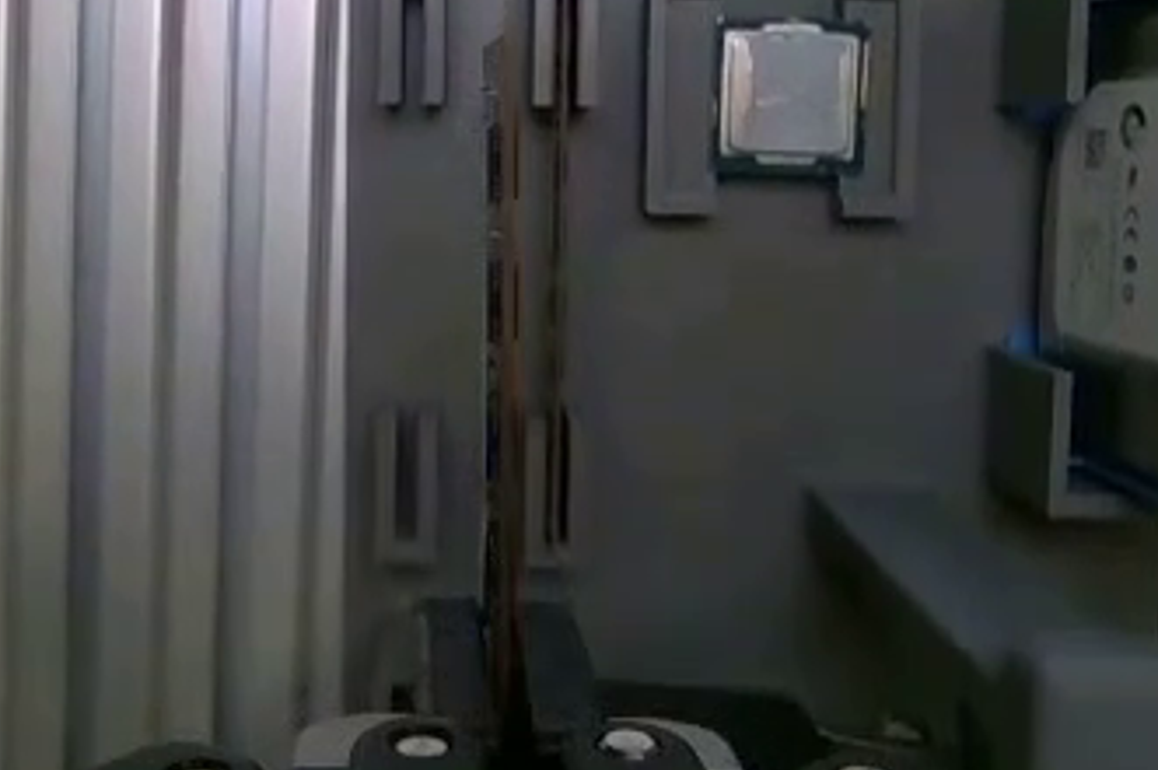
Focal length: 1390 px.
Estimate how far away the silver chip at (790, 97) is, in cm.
33.0
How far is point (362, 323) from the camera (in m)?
0.346
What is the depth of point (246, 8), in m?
0.347
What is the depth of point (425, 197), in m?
0.344
